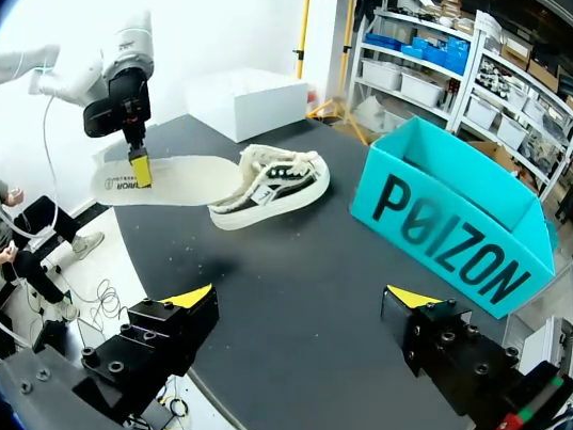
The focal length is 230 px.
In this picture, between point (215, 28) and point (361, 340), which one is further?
point (215, 28)

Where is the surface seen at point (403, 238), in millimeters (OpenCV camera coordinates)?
(206, 42, 357)

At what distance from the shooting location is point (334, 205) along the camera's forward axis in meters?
0.450

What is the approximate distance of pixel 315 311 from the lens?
0.985ft

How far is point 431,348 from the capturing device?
6.0 centimetres

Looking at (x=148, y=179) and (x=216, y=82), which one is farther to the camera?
(x=216, y=82)

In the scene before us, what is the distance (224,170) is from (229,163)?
0.015 m

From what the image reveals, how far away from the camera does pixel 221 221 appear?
1.262 feet

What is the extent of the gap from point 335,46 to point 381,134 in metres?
1.082

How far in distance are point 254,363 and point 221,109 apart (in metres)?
0.624

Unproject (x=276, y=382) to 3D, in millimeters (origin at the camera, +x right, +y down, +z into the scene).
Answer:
(-16, 212, 228)

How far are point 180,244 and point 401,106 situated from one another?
2.448 metres

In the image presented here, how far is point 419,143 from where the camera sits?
19.37 inches

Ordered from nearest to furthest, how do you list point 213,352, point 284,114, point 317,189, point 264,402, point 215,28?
point 264,402 → point 213,352 → point 317,189 → point 284,114 → point 215,28

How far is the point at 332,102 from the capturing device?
7.234 ft

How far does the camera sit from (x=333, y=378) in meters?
0.231

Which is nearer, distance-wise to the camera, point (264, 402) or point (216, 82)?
point (264, 402)

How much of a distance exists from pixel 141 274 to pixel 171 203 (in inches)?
6.15

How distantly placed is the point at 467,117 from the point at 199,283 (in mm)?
2243

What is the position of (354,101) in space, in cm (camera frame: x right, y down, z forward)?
(78.7, -133.8, 233.6)

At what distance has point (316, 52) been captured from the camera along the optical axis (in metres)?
1.868

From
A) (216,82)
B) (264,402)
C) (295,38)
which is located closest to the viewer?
(264,402)

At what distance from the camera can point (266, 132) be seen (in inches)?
26.20
